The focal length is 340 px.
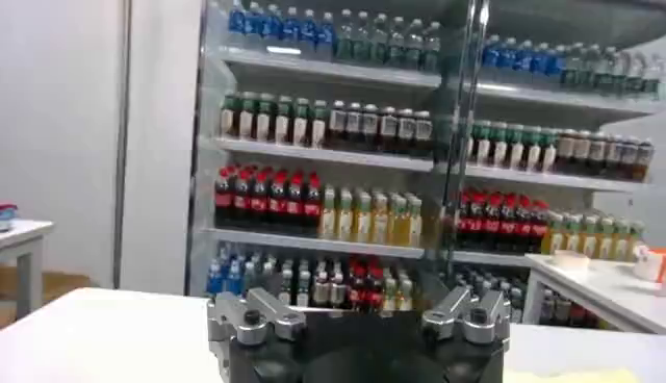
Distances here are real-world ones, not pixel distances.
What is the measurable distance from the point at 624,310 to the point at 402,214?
756 millimetres

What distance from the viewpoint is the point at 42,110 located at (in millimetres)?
1891

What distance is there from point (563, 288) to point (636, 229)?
0.725 meters

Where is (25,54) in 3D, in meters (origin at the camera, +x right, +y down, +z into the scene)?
(-1.678, -0.768, 1.859)

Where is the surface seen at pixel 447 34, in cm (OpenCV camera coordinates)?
(46.3, -65.4, 138.8)

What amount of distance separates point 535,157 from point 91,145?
2282 millimetres

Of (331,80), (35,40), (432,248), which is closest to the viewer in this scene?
(432,248)

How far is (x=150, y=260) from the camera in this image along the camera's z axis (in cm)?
199.4

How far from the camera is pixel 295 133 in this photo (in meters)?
1.389

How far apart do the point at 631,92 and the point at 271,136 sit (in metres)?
1.584

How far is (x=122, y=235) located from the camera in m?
1.967

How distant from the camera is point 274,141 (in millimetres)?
1404

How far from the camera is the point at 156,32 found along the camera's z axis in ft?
6.188

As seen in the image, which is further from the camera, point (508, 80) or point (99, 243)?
point (99, 243)

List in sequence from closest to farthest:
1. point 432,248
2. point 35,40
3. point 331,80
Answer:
point 432,248 < point 331,80 < point 35,40

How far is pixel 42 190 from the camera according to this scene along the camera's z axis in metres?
1.930

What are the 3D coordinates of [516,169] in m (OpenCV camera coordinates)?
(0.783, -0.115, 1.466)

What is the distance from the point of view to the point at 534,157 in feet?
4.785

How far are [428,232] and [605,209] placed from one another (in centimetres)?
102.5

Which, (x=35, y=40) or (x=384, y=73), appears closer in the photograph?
(x=384, y=73)

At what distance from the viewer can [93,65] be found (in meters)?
1.882

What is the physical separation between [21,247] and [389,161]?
118.6cm

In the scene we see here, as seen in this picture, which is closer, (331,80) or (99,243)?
(331,80)
